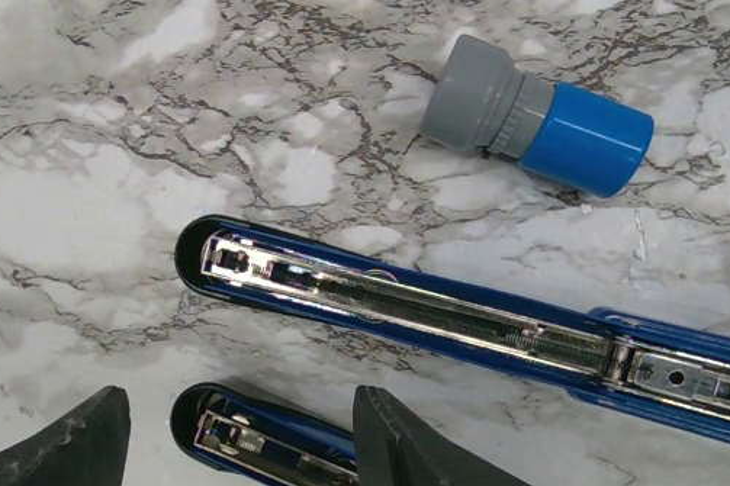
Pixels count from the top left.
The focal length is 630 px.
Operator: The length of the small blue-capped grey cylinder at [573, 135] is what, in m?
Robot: About 0.064m.
